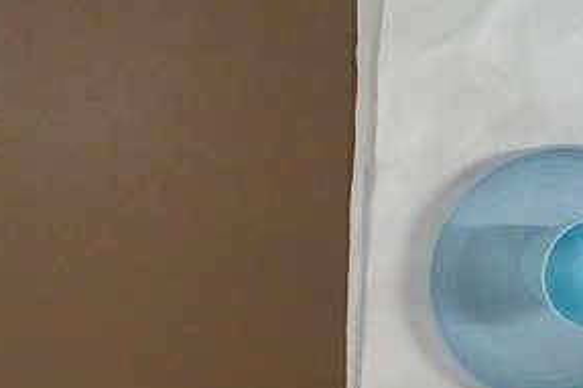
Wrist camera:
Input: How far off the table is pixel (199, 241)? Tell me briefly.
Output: It's 0.0 centimetres up.
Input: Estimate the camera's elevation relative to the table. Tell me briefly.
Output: It's 61.7 centimetres up.
